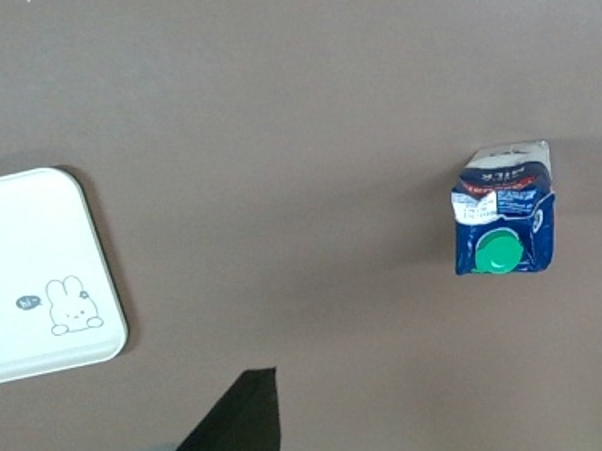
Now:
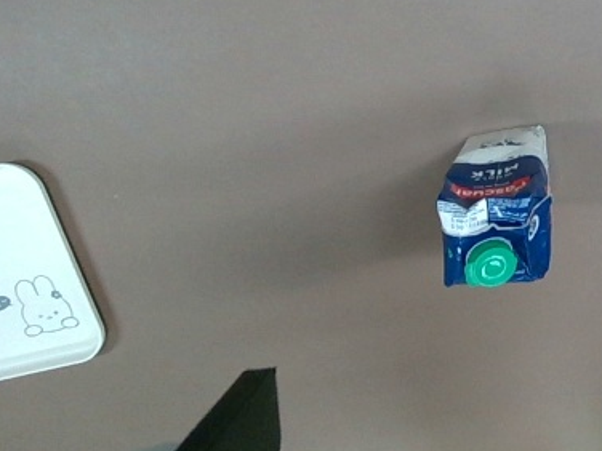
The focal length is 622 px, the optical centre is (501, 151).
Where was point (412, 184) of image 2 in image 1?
[426, 193]
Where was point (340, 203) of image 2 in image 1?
[356, 211]
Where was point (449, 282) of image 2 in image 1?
[460, 270]
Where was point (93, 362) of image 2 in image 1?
[114, 361]
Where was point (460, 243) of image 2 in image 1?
[471, 231]
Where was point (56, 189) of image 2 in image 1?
[92, 193]
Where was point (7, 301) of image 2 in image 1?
[37, 300]
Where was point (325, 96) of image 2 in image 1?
[347, 110]
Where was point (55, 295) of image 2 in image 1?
[83, 295]
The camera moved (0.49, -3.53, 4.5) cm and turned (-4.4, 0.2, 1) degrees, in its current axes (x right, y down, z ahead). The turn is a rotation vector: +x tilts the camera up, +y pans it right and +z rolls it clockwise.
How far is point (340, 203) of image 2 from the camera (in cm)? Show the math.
Match in image 1: (356, 211)
Lens distortion: small
With the camera's turn undone = (356, 211) rotated by (4.4, -0.2, -1) degrees = (355, 166)
Parallax in y = 166 - 203 = -37 px
Pixels from centre = 166 - 151 = 15 px
Depth = (focal length · move down - pixels from centre · move ahead) / parallax = (622 · (-3.53) - 15 · 4.5) / (-37) = (-2195.66 - 67.5) / (-37) = -2263.16 / (-37) = 61.2 cm
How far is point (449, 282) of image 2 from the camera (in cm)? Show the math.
Match in image 1: (460, 270)
Lens distortion: small
With the camera's turn undone = (460, 270) rotated by (4.4, -0.2, -1) degrees = (460, 222)
Parallax in y = 222 - 282 = -60 px
Pixels from centre = 222 - 151 = 71 px
Depth = (focal length · move down - pixels from centre · move ahead) / parallax = (622 · (-3.53) - 71 · 4.5) / (-60) = (-2195.66 - 319.5) / (-60) = -2515.16 / (-60) = 41.9 cm
